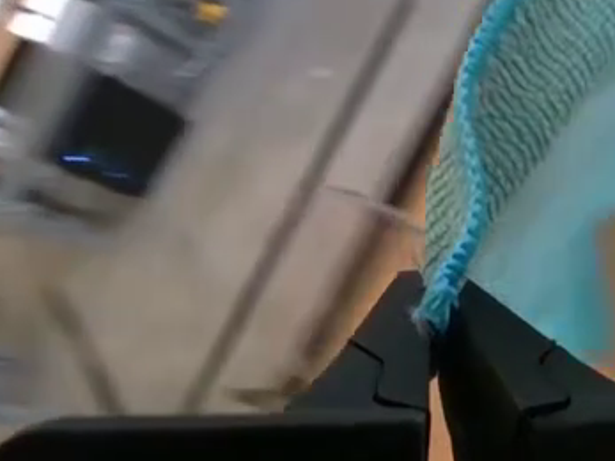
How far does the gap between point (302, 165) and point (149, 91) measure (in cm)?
124.5

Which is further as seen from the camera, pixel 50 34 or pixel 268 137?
pixel 50 34

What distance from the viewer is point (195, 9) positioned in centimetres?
310.9

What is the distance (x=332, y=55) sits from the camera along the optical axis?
2.210 meters

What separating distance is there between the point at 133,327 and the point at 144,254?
1.101 feet

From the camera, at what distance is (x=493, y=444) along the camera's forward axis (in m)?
0.065

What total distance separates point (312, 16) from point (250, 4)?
583 mm

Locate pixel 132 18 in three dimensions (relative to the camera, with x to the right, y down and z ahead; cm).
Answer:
(-85.3, -104.3, 288.1)

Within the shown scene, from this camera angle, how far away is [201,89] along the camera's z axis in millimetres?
2894

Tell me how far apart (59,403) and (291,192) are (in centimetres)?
149.4

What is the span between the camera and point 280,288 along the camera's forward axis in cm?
191.6

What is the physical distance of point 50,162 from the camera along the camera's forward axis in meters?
2.613

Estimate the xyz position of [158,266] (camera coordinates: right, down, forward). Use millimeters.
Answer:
(-619, 151, 2522)

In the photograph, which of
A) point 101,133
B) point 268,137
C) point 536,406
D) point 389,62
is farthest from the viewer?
point 101,133

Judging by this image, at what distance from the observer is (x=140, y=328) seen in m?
2.438

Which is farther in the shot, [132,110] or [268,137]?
[132,110]

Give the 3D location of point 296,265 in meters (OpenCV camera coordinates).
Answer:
(-0.029, 0.111, 1.898)

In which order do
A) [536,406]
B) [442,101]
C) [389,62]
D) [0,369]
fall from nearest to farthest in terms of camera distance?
[536,406] < [442,101] < [389,62] < [0,369]

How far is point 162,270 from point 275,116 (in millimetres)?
805

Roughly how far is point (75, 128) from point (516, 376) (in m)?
2.768

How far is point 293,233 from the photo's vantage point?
197.7 cm

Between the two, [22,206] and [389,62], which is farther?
[22,206]

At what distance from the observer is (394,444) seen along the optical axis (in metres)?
0.035
